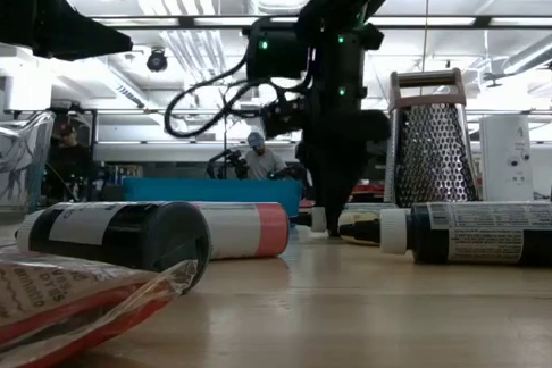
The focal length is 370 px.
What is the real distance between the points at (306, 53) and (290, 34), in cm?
2.8
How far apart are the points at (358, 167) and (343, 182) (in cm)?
2.1
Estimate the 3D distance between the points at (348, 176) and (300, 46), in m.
0.152
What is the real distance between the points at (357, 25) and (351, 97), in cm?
10.9
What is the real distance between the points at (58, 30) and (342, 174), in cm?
31.7
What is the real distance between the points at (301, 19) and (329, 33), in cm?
3.5
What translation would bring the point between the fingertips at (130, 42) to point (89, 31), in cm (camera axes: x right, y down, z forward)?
-2.7, 0.2, -4.1
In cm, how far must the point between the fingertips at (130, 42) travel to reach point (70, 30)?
6.3
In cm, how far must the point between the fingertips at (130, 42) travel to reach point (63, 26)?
7.0
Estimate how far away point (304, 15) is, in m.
0.400
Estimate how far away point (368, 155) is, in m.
0.357
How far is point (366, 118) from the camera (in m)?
0.324
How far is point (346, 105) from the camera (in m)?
0.393
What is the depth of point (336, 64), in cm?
39.8
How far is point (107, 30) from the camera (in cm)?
39.0
